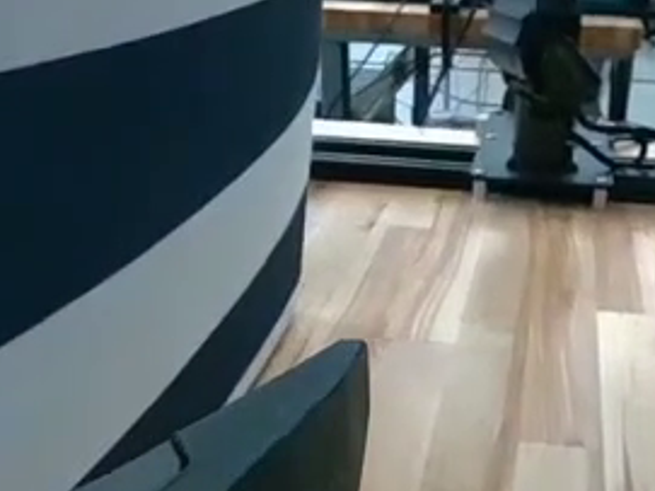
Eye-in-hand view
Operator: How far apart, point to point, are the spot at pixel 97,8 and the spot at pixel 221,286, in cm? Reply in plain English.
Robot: The spot at pixel 97,8 and the spot at pixel 221,286 sit about 12.7 cm from each other.
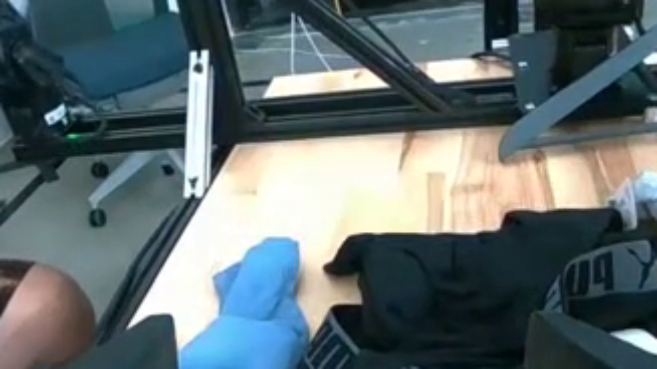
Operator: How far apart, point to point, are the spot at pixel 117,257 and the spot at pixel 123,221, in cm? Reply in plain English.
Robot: The spot at pixel 117,257 and the spot at pixel 123,221 sit about 21.9 cm from each other.
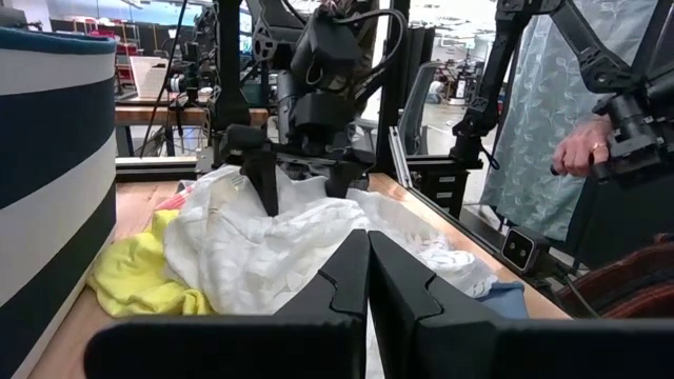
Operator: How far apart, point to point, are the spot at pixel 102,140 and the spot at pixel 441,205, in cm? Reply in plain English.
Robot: The spot at pixel 102,140 and the spot at pixel 441,205 sit about 84.8 cm from each other.
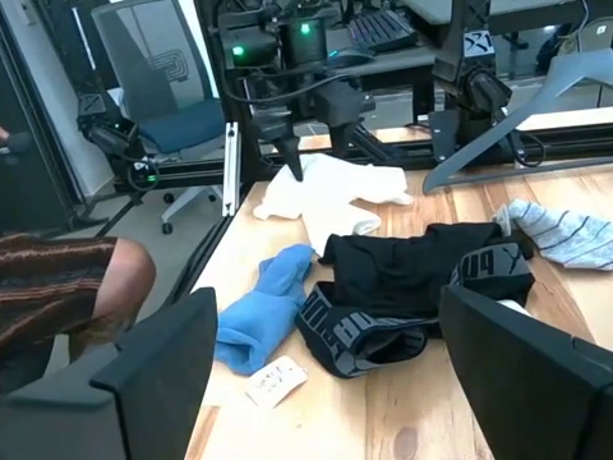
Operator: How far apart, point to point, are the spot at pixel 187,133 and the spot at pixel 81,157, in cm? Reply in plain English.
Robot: The spot at pixel 187,133 and the spot at pixel 81,157 sit about 106.9 cm from each other.
